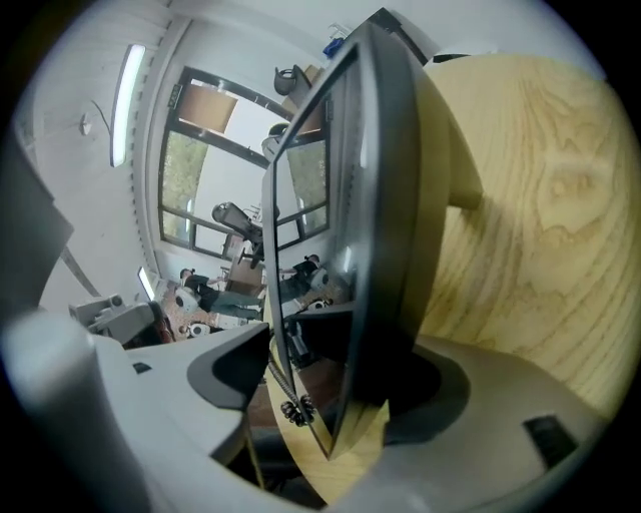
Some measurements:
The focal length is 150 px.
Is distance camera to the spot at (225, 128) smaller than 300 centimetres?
Yes.
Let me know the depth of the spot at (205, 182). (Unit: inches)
80.2 inches.
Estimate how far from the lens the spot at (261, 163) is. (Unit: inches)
79.3 inches.
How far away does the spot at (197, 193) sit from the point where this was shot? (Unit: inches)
84.5 inches.
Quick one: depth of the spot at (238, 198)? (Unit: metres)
2.436 metres.
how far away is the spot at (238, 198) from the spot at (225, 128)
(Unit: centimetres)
120.6 centimetres.
